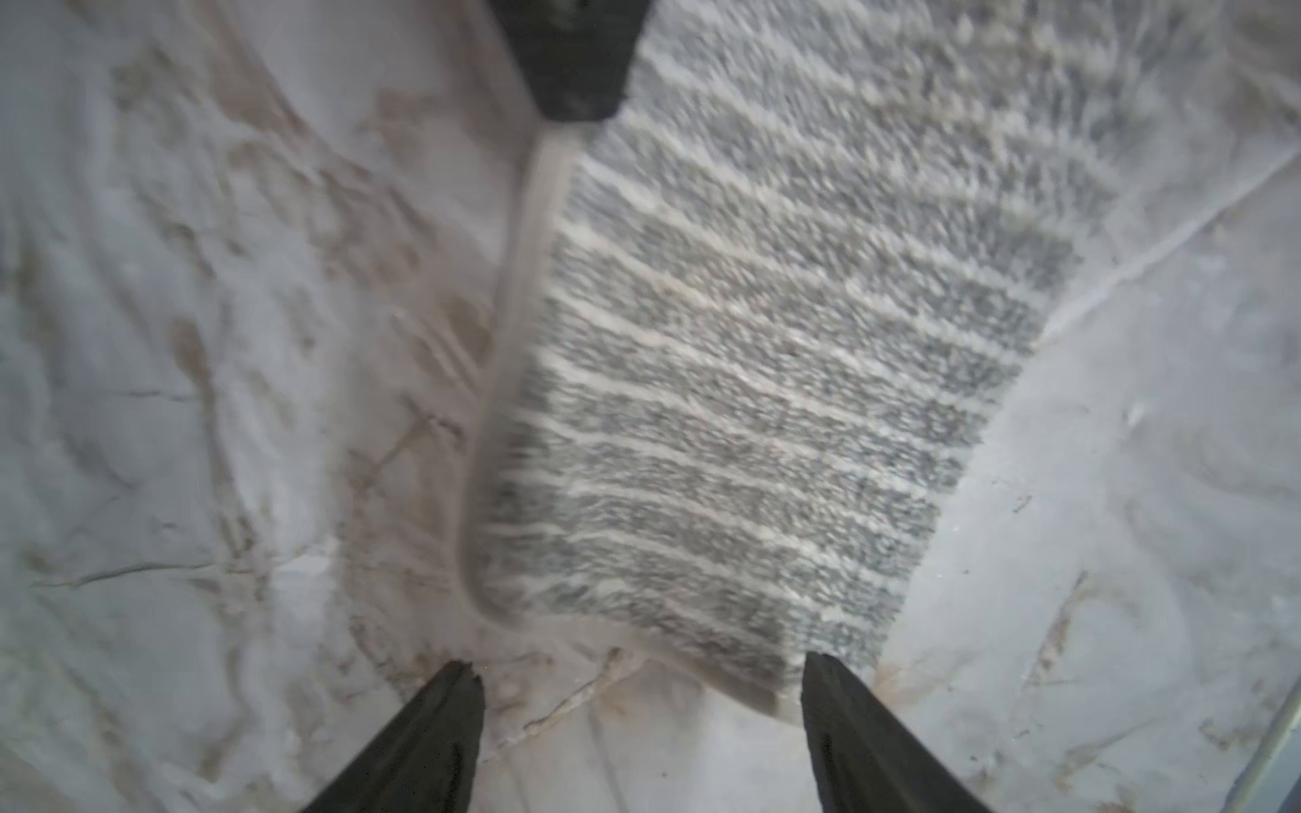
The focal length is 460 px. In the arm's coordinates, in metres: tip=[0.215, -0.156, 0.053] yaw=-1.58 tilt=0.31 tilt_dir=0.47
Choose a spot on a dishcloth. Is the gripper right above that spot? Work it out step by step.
Dishcloth: pixel (775, 353)
Spot straight below the gripper: (666, 565)
Error right in the image: about 0.027 m
Error up in the image: about 0.061 m
Image right, in the arm's axes = (cos(yaw), sin(yaw)) = (cos(-1.58), sin(-1.58)) = (-0.009, -1.000)
Image up, in the arm's axes = (-sin(yaw), cos(yaw)) = (1.000, -0.009)
Move = error right * image right + error up * image up = 0.027 * (-0.009, -1.000) + 0.061 * (1.000, -0.009) = (0.061, -0.028) m
Goal = tip + move = (0.215, -0.156) + (0.061, -0.028) = (0.276, -0.184) m
Length of the move = sqrt(0.061^2 + (-0.028)^2) = 0.067 m
Lined up (within 0.02 m)? 0.067 >= 0.02, so no
